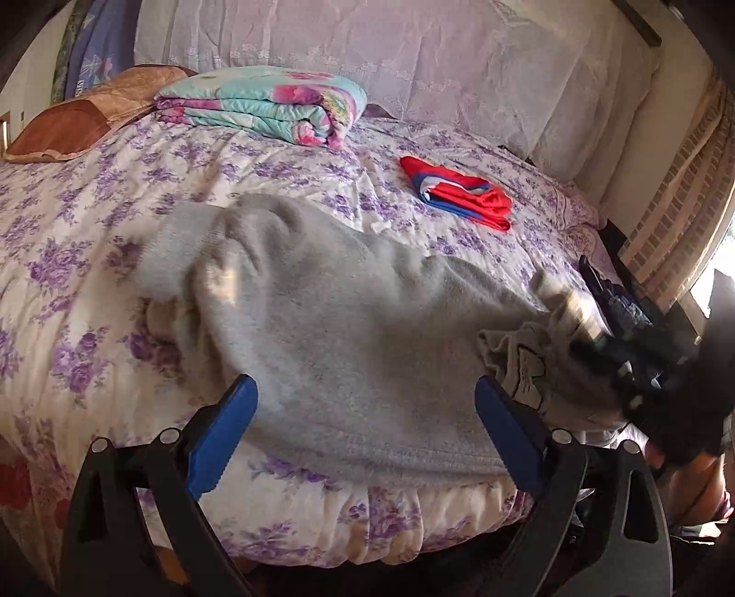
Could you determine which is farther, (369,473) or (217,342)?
(369,473)

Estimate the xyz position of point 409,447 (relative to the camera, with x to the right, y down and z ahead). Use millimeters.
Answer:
(25, 82, 142)

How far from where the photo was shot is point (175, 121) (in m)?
0.397

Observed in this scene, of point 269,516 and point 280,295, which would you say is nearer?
point 269,516

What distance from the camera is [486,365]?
20.4 centimetres

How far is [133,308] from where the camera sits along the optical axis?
14.4cm

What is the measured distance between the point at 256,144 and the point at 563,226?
940mm

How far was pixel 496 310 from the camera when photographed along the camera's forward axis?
0.790ft

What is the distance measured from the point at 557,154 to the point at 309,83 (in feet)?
2.791

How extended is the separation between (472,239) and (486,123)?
59.4cm

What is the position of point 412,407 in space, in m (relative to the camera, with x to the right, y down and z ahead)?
(0.028, 0.064, 0.160)

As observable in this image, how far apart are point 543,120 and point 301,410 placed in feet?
3.430

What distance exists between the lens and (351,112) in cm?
49.2

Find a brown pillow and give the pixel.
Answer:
[77, 128]

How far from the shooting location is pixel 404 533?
5.08 inches

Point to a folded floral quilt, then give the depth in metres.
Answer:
(266, 104), 0.414 metres

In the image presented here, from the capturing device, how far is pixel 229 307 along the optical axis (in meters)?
0.119

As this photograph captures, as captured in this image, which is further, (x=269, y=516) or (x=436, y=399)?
(x=436, y=399)

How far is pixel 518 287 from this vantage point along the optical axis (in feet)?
1.208
